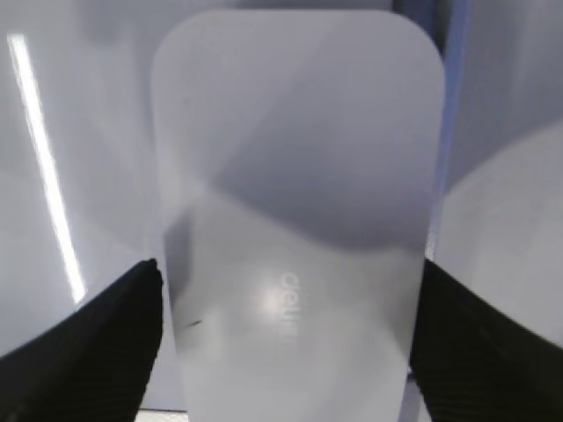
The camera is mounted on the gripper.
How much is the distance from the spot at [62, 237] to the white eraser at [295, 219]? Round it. 4in.
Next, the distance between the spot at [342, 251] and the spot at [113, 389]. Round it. 2in.
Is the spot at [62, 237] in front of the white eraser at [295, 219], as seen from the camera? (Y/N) N.
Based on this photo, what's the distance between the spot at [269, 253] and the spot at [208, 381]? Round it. 2in.
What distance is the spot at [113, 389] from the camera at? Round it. 4in.
